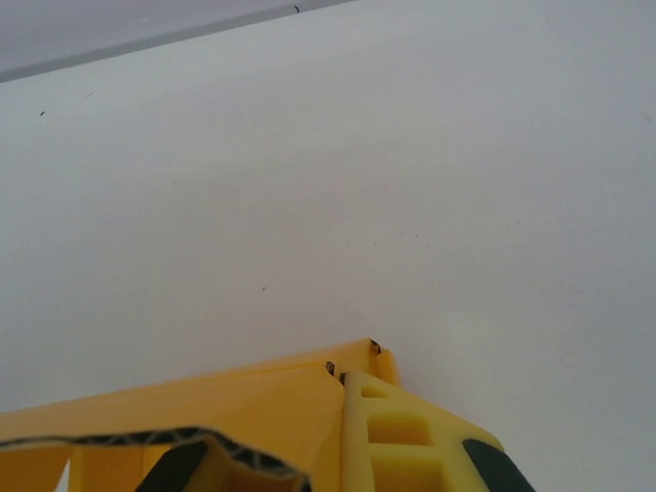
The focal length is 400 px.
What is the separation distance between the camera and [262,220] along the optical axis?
0.263 m

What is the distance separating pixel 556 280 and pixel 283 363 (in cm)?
15.7

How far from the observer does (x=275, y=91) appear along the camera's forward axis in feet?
1.011

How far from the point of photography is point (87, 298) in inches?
10.24

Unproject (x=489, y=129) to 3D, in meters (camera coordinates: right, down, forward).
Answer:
(0.106, -0.077, 0.264)

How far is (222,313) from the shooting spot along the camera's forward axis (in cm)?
24.2

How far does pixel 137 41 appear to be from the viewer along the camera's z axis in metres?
0.341

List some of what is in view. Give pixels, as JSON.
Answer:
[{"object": "card panel", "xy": [205, 410]}]

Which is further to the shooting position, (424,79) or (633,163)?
(424,79)

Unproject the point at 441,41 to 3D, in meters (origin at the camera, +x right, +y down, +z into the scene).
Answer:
(0.084, -0.155, 0.302)

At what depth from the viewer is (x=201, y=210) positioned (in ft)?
0.900

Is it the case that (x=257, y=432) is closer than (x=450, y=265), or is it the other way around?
(x=257, y=432)

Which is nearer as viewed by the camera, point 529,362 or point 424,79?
point 529,362

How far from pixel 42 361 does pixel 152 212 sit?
0.376 feet

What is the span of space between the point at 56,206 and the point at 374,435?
314 mm

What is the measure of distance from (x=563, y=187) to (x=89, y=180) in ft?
1.076

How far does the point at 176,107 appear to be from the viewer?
317 mm

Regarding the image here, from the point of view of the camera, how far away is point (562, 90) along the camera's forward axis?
0.267m
